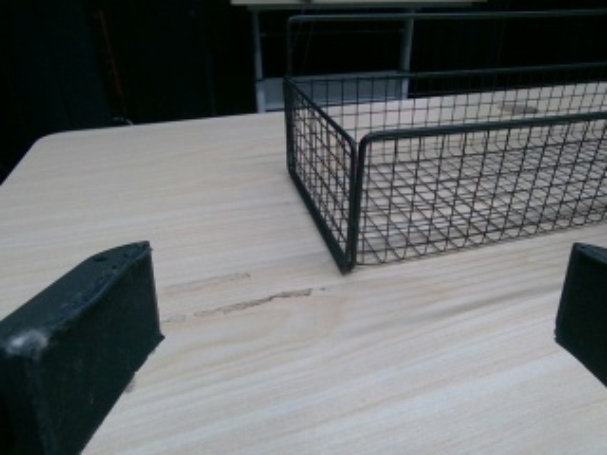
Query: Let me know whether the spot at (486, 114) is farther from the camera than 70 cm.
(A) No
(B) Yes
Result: (A) No
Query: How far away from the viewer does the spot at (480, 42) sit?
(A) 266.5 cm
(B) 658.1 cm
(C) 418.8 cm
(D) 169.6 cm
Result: (D) 169.6 cm
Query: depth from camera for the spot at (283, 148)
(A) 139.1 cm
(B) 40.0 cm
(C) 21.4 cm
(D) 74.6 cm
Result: (B) 40.0 cm
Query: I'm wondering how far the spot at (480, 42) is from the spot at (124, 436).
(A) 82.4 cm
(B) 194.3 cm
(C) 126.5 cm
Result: (B) 194.3 cm
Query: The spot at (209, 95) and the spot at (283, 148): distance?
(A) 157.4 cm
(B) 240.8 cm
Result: (A) 157.4 cm
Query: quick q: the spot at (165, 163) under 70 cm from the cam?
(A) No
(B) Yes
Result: (B) Yes
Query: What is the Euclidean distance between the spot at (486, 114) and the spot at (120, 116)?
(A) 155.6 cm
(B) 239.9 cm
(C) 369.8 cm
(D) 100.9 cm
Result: (A) 155.6 cm
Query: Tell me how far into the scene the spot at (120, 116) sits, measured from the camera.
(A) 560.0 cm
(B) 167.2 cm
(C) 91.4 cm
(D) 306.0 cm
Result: (B) 167.2 cm
